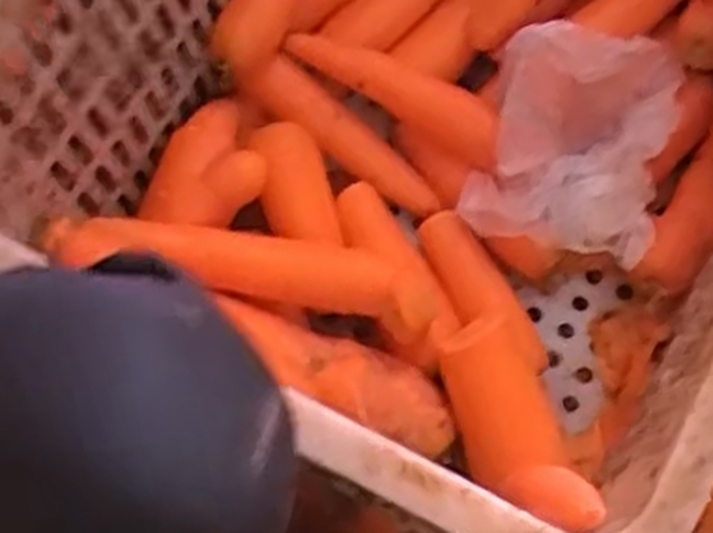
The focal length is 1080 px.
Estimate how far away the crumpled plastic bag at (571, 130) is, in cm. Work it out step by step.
Opposite edges: (602, 33), (550, 250)
True size: about 13.1 cm
Size in the image = sqrt((602 - 550)^2 + (250 - 33)^2) = 223 px
Depth = focal length * true size / size in the image = 1080 * 13.1 / 223 = 63.4 cm
